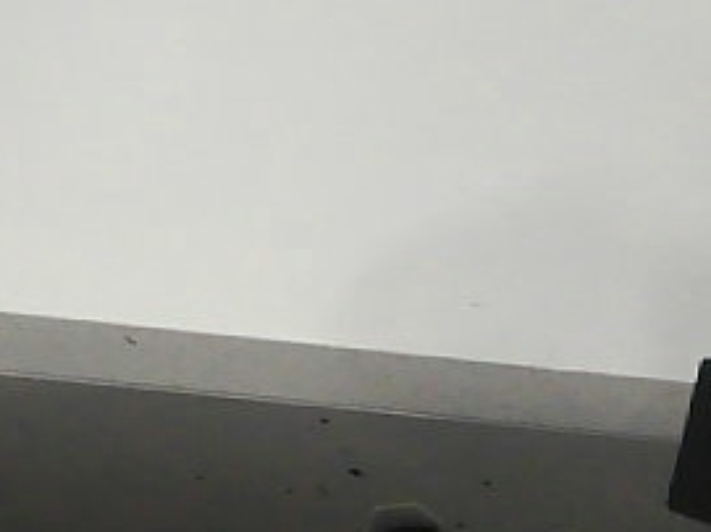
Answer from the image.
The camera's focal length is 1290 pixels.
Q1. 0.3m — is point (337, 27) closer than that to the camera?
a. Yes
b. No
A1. b.

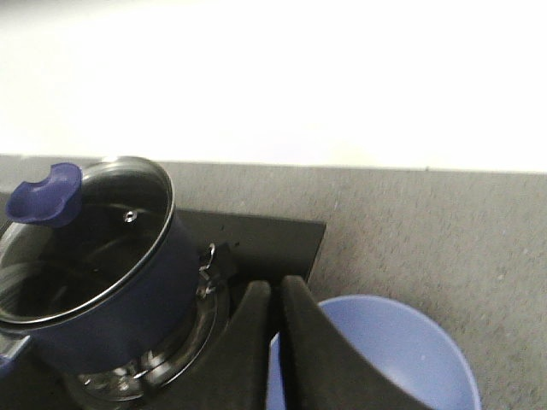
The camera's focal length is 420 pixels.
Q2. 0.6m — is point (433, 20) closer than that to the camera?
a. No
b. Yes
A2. b.

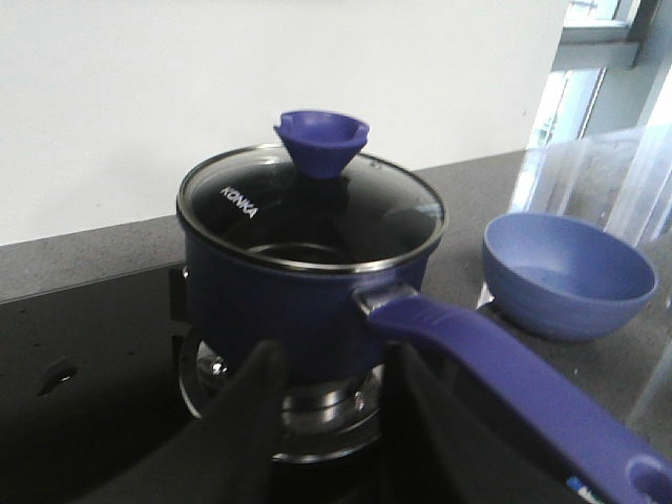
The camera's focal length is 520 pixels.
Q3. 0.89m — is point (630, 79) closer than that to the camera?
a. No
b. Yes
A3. a.

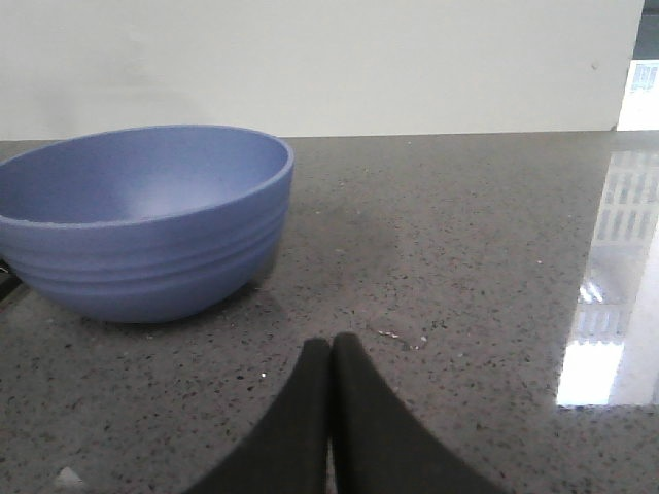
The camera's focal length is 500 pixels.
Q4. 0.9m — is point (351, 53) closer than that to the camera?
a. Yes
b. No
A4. a.

